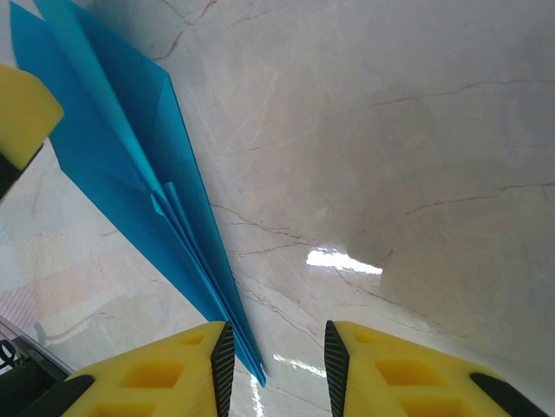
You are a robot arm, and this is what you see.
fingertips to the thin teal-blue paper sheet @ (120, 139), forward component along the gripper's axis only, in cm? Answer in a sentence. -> To be level with the thin teal-blue paper sheet @ (120, 139), the gripper must still advance 7.1 cm.
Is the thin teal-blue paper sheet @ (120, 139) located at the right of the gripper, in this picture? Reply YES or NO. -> NO
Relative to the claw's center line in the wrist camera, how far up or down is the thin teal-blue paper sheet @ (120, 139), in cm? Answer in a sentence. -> The gripper's vertical error to the thin teal-blue paper sheet @ (120, 139), expressed in its own frame, is 3.6 cm up.
